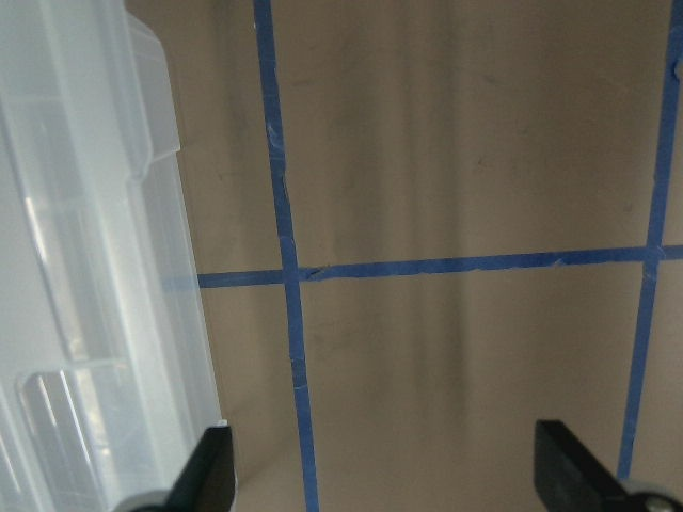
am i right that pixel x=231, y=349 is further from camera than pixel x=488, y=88 yes
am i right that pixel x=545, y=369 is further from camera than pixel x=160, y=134 yes
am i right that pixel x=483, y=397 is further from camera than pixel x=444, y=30 yes
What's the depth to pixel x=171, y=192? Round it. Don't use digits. twelve inches
